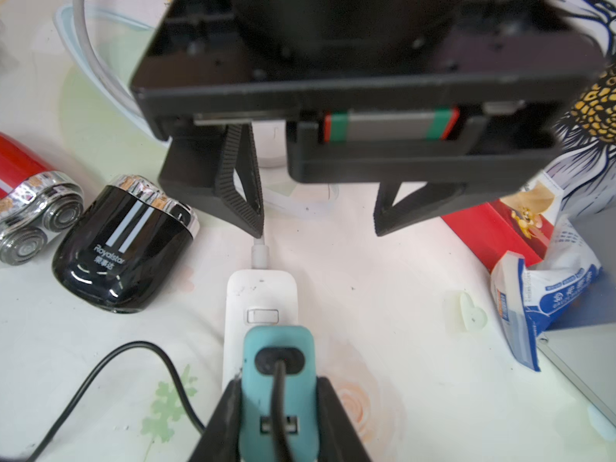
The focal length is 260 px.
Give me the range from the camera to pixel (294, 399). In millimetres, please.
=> 81 mm
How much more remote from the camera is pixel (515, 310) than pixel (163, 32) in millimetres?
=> 174 mm
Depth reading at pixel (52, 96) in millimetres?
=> 166 mm
